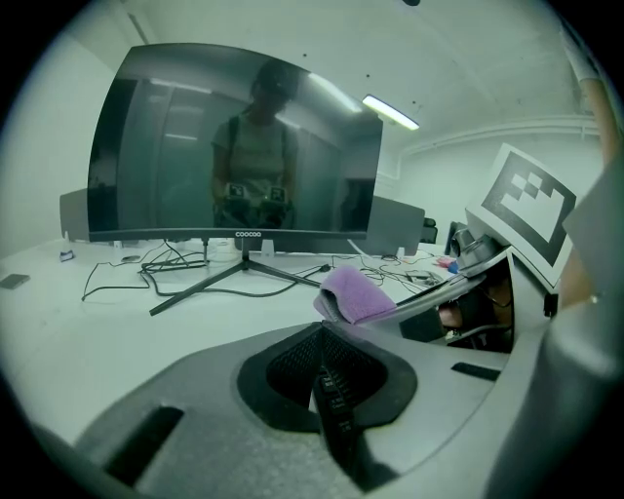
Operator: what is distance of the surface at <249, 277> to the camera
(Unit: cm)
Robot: Roughly 30.6 centimeters.
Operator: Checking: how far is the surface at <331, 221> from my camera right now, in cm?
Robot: Roughly 33.6 centimeters.
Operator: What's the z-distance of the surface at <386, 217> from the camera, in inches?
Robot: Roughly 22.0 inches.
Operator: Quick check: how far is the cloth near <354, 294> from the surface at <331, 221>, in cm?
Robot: Roughly 23.4 centimeters.
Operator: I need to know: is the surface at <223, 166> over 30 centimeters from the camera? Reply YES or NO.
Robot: NO.
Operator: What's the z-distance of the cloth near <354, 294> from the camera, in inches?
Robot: Roughly 5.0 inches.
